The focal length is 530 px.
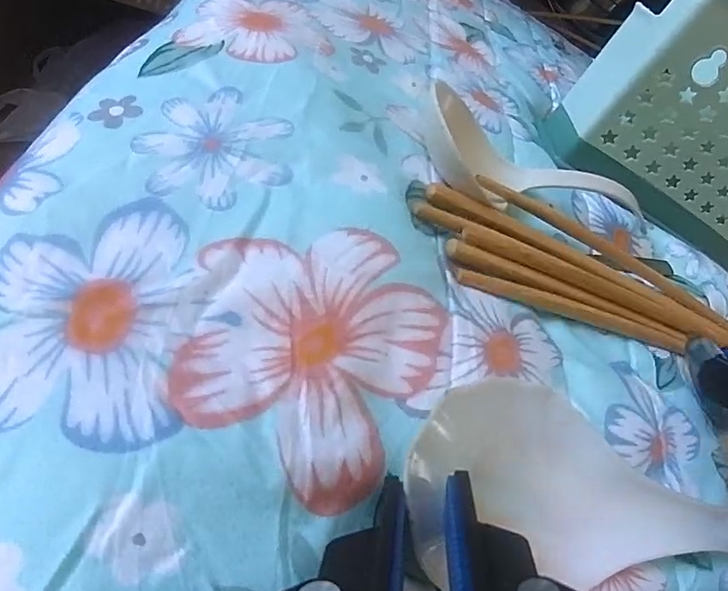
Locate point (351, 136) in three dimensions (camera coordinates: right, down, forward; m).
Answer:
(-0.005, -0.056, 0.178)

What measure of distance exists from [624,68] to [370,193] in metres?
0.17

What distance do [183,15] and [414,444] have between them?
19.8 cm

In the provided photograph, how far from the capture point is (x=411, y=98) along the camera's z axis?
0.22 m

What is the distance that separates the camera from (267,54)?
0.18 m

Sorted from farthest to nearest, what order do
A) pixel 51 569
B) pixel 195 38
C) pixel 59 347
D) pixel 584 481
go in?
pixel 195 38 > pixel 584 481 > pixel 59 347 > pixel 51 569

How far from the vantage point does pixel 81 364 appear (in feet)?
0.33

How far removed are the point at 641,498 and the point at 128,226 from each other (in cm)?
16.9

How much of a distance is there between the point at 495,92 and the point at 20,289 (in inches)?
10.16

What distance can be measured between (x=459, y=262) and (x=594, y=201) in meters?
0.14

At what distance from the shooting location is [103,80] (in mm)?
163

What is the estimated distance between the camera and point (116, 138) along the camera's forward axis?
143mm

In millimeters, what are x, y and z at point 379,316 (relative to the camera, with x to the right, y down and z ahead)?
(4, 5, 138)

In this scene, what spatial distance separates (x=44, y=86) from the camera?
2.347 ft

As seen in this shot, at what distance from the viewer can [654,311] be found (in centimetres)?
20.3

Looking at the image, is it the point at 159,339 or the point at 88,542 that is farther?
the point at 159,339

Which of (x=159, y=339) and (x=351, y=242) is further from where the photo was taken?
(x=351, y=242)

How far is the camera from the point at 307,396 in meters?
0.12

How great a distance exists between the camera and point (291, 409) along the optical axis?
11.2cm

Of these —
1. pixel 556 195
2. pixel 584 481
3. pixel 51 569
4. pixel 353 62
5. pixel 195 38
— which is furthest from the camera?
pixel 556 195

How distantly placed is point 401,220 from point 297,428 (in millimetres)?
81

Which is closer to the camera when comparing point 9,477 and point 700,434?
point 9,477

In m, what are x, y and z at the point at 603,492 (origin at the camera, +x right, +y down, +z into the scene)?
(0.070, 0.057, 0.136)
